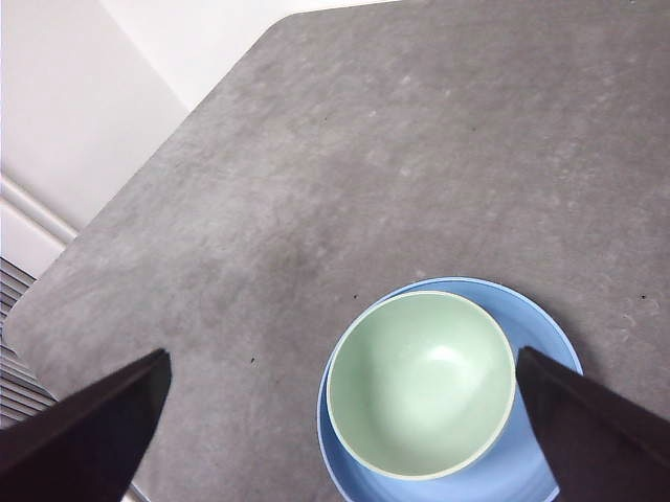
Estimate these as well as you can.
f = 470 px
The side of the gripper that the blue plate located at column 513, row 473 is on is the right.
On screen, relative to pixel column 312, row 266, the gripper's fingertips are lower.
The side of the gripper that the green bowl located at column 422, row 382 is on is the right.
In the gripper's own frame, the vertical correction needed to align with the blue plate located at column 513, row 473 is 185 mm down.
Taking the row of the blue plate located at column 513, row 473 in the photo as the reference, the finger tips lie above it.
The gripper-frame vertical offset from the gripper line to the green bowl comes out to 167 mm down.
